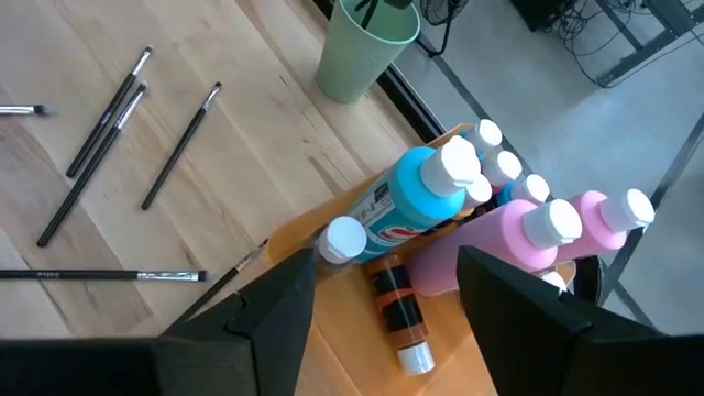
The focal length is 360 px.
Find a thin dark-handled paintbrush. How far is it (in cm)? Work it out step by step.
Pixel: (130, 106)
Edge pixels: (41, 245), (146, 83)
Span in pixels = sqrt((146 - 41)^2 + (245 - 83)^2) = 193 px
True span ≈ 15.4 cm
Depth = focal length * true span / span in pixels = 360 * 15.4 / 193 = 28.7 cm
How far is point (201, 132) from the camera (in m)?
0.319
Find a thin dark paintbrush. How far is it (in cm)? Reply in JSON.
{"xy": [201, 111], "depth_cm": 32.3}
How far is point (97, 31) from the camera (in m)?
0.315
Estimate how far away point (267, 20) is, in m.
0.400
